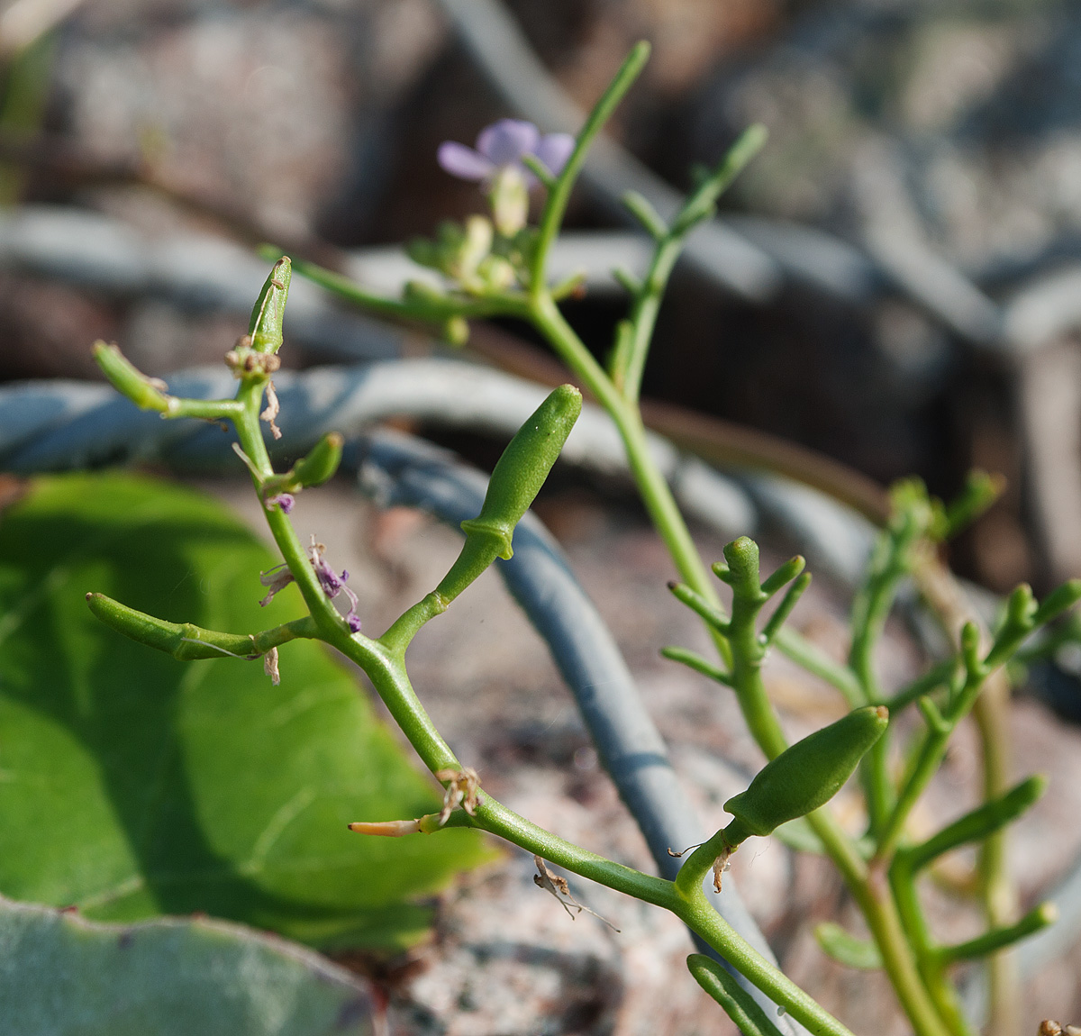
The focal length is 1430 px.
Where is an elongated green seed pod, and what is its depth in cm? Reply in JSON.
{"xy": [524, 468], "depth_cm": 10.0}
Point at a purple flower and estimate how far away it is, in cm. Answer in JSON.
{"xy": [504, 150], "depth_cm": 14.8}
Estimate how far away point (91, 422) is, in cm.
14.4
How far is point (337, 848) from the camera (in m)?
0.142
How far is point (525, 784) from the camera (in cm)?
16.9
